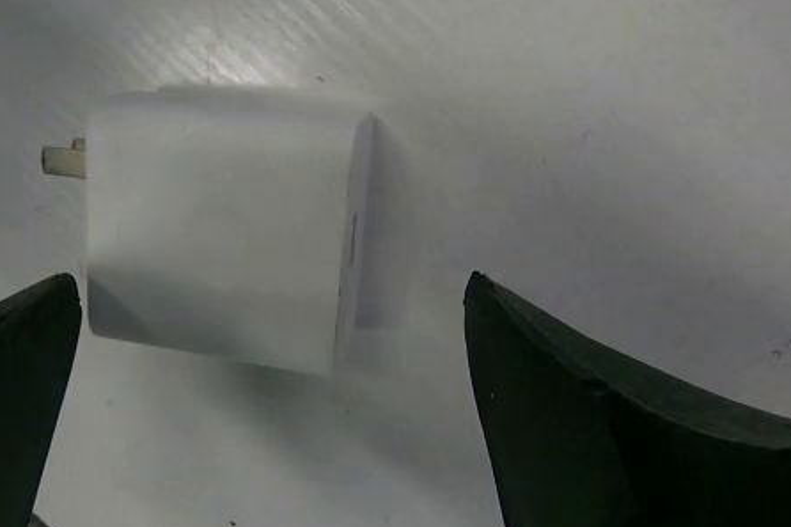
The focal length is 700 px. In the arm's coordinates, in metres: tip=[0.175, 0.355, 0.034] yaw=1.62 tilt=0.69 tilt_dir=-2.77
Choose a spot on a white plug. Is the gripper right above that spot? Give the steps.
White plug: at (226, 231)
Where the gripper would land: (267, 294)
Offset right in the picture ≈ -0.007 m
Offset up in the picture ≈ 0.014 m
Picture right, in the arm's axes = (cos(yaw), sin(yaw)) = (cos(1.62), sin(1.62)) = (-0.049, 0.999)
Picture up, in the arm's axes = (-sin(yaw), cos(yaw)) = (-0.999, -0.049)
Move = offset right × picture right + offset up × picture up = -0.007 × (-0.049, 0.999) + 0.014 × (-0.999, -0.049) = (-0.014, -0.008) m
Goal = tip + move = (0.175, 0.355) + (-0.014, -0.008) = (0.161, 0.347) m
Distance to move = √((-0.014)² + (-0.008)²) = 0.016 m
Lined up (within 0.02 m)? 0.016 < 0.02, so yes
